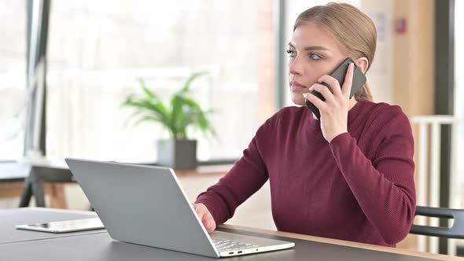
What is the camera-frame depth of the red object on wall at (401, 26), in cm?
894.1
